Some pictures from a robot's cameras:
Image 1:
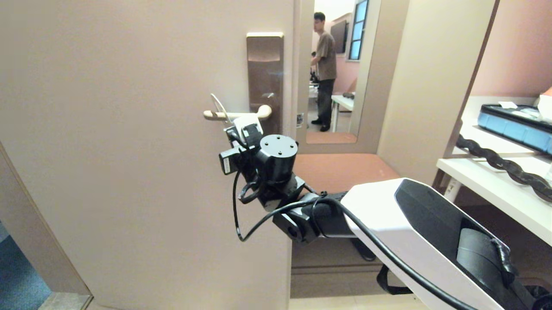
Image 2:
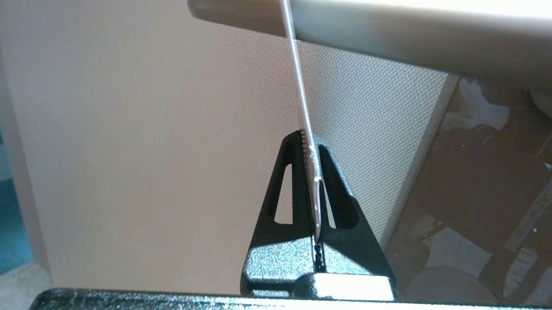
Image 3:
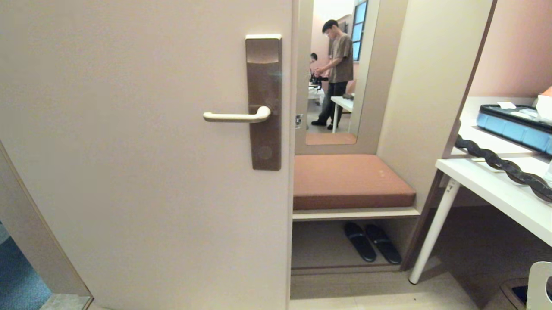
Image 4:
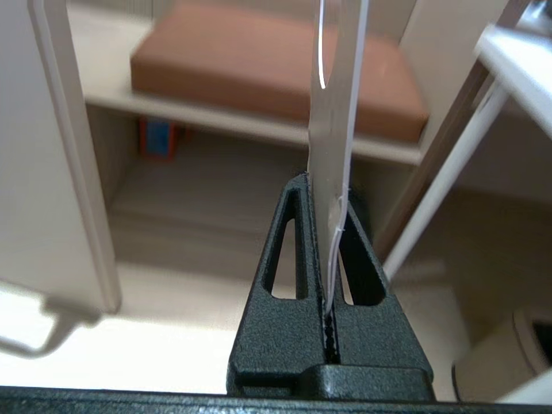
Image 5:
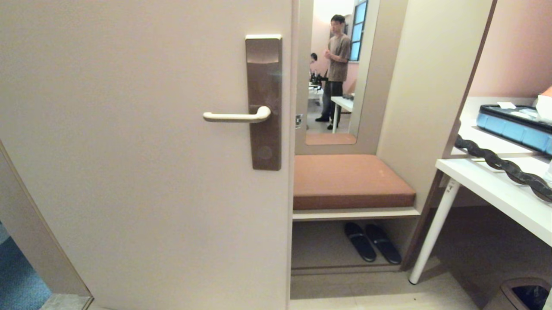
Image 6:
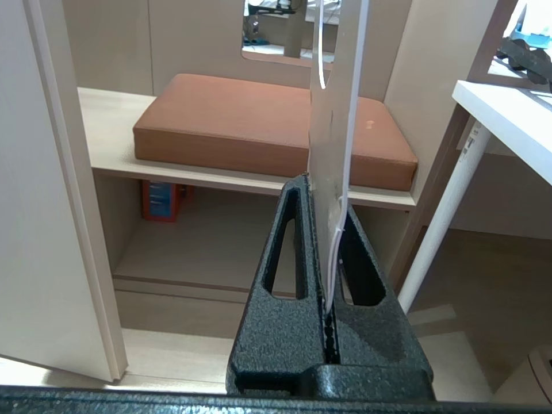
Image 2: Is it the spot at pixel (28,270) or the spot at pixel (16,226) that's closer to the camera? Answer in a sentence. The spot at pixel (28,270) is the nearer one.
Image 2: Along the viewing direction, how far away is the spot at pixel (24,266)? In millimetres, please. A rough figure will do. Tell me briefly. About 1048 mm.
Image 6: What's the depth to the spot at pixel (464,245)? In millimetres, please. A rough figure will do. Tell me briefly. Somewhere near 1519 mm.
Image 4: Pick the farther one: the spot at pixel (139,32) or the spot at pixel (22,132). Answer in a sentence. The farther one is the spot at pixel (139,32).
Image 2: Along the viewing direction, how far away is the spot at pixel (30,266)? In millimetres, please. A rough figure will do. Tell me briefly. About 1051 mm from the camera.
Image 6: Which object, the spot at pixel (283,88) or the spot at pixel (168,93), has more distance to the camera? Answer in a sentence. It would be the spot at pixel (283,88).
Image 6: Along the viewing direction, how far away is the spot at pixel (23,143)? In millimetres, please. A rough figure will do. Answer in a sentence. The spot at pixel (23,143) sits about 536 mm away.
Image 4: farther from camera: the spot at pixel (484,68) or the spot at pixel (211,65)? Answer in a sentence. The spot at pixel (211,65) is further away.
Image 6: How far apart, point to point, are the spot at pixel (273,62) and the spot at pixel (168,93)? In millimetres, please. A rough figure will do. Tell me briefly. 370 mm
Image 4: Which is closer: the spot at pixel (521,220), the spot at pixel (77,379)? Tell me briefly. The spot at pixel (77,379), it seems.
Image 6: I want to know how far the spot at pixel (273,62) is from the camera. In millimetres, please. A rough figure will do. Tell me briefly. Close to 1219 mm.
